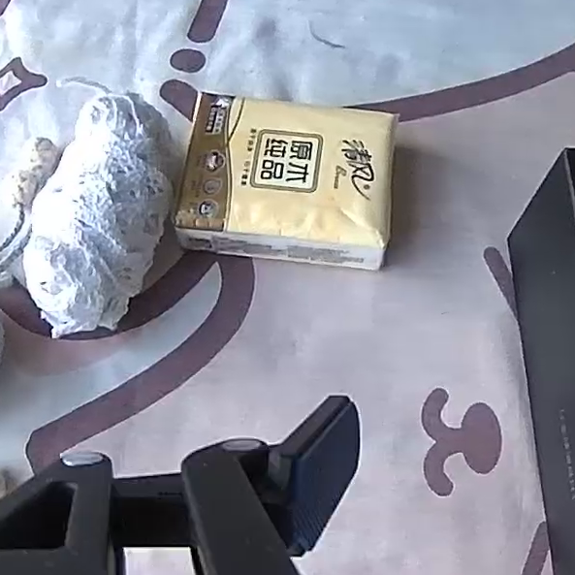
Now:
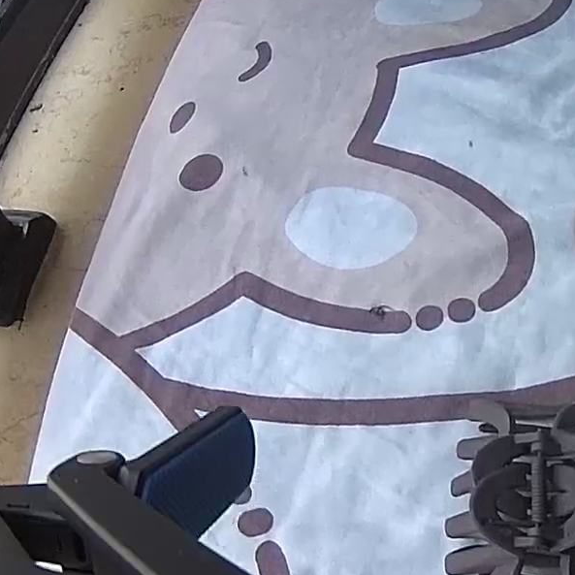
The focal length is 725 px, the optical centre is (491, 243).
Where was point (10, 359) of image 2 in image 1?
out of view
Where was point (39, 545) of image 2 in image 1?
on the gripper
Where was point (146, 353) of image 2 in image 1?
out of view
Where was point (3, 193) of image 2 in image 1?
out of view
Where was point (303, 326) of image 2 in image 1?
out of view
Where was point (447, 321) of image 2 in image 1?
out of view
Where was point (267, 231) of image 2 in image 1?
out of view
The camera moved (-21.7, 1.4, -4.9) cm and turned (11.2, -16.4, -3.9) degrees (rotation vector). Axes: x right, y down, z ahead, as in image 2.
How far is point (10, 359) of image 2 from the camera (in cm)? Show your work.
Same point in image 1: out of view, so can't triangulate
Depth by eye ≈ 35.7 cm
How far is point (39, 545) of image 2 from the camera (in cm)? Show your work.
Same point in image 1: it moves with the camera, so can't triangulate
Depth by eye ≈ 8.0 cm
